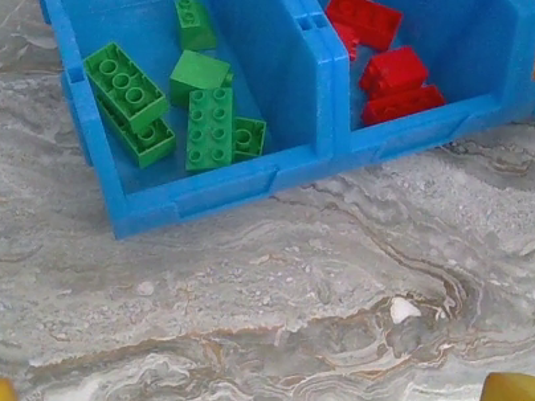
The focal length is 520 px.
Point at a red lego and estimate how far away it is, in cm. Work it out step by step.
Position in the image: (374, 23)
Endpoints: (328, 4), (394, 34)
Size in pixels = √((394 - 328)² + (34 - 4)²) = 72 px
Real size ≈ 6.4 cm
Depth = focal length · real size / size in pixels = 520 · 6.4 / 72 = 46.2 cm
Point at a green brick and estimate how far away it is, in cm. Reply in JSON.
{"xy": [130, 95], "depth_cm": 36.8}
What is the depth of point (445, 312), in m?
0.368
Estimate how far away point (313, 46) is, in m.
0.313
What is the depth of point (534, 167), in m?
0.431
